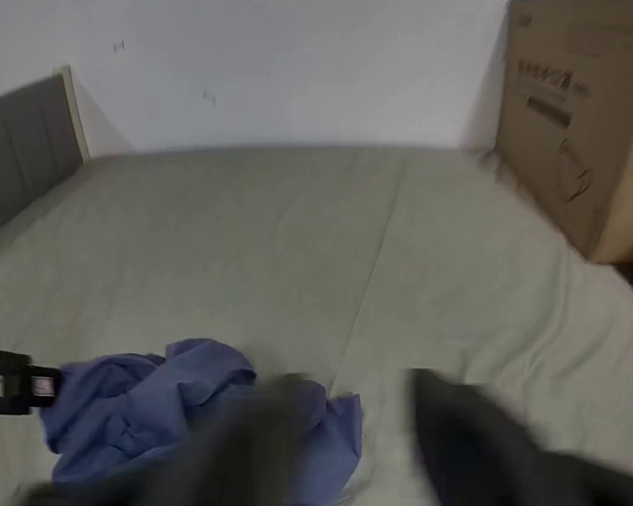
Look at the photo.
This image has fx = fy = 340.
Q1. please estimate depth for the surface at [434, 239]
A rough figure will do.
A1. Approximately 57 centimeters

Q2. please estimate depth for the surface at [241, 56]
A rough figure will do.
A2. Approximately 91 centimeters

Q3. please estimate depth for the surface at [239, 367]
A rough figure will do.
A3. Approximately 30 centimeters

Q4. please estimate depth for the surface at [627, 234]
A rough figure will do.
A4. Approximately 43 centimeters

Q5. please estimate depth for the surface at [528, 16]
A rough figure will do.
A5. Approximately 61 centimeters

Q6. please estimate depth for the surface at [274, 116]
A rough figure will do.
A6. Approximately 101 centimeters

